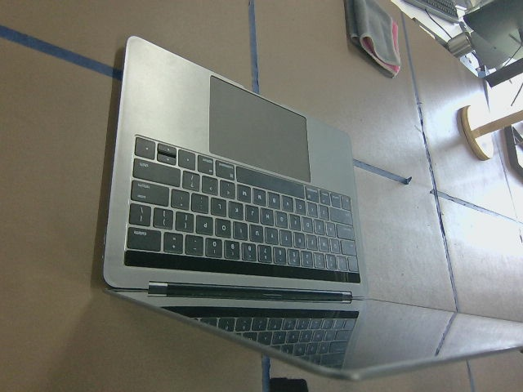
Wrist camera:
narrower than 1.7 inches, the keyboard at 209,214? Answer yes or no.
No.
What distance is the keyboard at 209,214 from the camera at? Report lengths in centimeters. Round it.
The depth of the keyboard at 209,214 is 34 centimeters.
